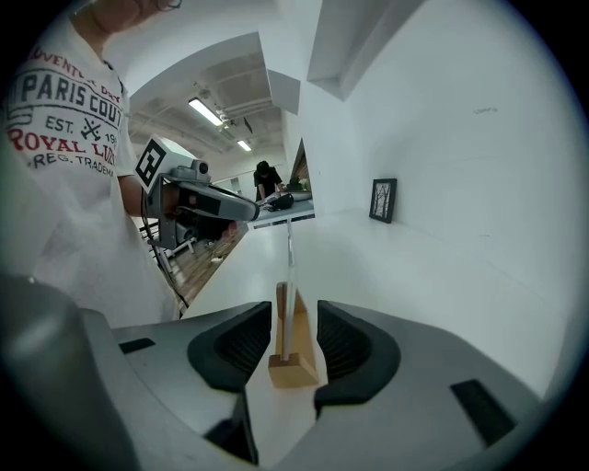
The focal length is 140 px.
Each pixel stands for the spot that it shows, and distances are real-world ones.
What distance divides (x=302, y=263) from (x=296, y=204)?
113.3 centimetres

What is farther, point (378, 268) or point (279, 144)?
point (279, 144)

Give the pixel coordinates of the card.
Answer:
(290, 267)

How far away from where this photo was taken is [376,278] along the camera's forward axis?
0.23 meters

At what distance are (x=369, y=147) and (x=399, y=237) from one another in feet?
1.27

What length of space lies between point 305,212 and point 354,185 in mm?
551

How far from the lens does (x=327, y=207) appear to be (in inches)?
27.06

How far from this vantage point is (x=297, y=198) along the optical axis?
1588 mm

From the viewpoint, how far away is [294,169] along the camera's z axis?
3362mm

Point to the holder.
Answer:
(292, 364)

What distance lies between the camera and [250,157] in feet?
13.90

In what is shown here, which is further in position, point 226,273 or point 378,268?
point 226,273

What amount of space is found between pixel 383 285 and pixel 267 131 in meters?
5.09

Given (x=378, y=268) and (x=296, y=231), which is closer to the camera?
(x=378, y=268)

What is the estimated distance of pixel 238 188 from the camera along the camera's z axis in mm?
4348

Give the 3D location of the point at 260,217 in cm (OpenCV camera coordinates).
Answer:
(-28.5, -14.7, 119.8)

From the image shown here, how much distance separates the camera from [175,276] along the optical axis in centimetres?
184.3

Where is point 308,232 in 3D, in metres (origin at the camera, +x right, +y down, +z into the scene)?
(0.057, -0.007, 0.515)

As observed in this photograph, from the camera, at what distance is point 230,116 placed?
7.915ft
